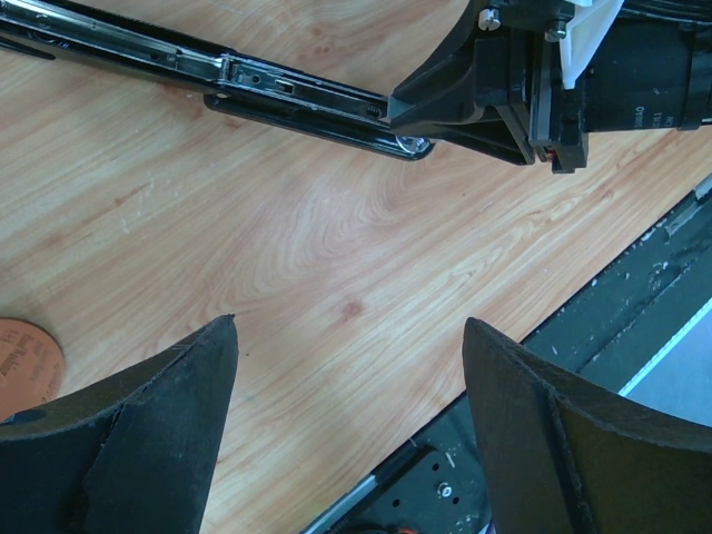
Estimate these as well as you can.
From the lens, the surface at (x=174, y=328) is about 11.1 inches away.
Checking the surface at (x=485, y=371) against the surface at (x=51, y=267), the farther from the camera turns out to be the surface at (x=51, y=267).
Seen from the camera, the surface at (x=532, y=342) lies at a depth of 16.0 inches.
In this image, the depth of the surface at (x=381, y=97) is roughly 11.4 inches.
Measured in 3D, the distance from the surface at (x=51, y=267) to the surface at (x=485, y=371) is 9.1 inches.
